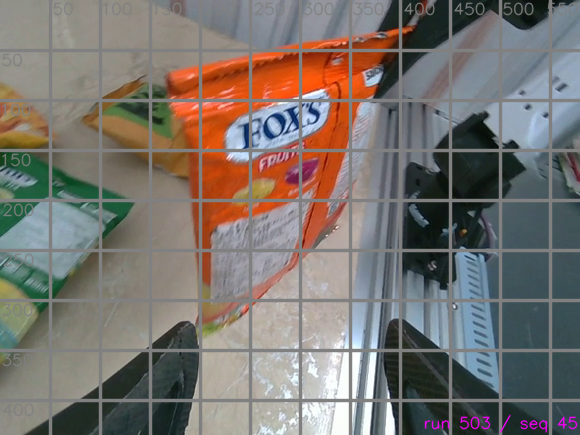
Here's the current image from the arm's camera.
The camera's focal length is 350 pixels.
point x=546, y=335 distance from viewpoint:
43.1 centimeters
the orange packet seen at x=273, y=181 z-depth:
12.9 centimeters
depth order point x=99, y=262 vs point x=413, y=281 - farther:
point x=413, y=281
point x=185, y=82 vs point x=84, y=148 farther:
point x=84, y=148
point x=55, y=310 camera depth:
28.5 centimeters
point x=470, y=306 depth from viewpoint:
42.1 centimeters
